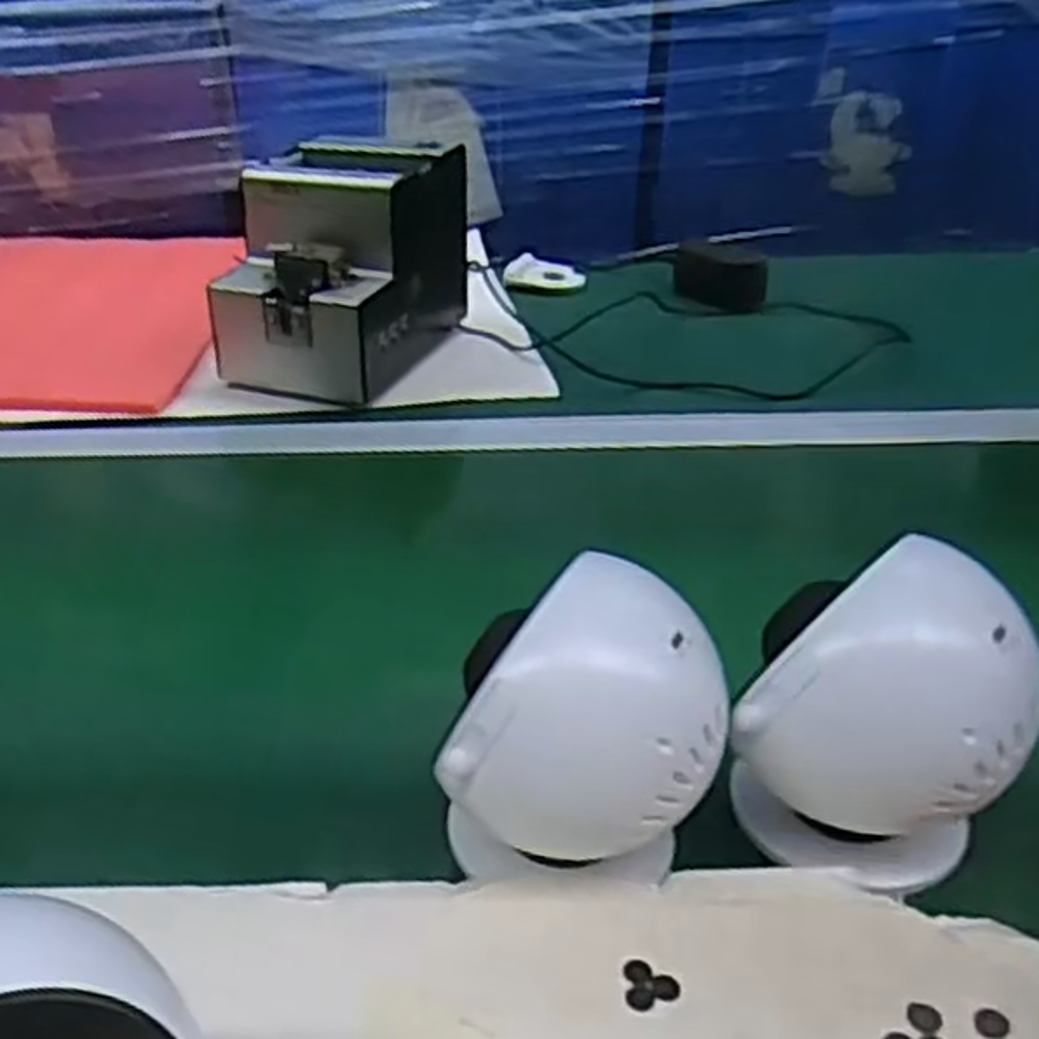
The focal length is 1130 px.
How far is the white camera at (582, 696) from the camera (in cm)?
39.4
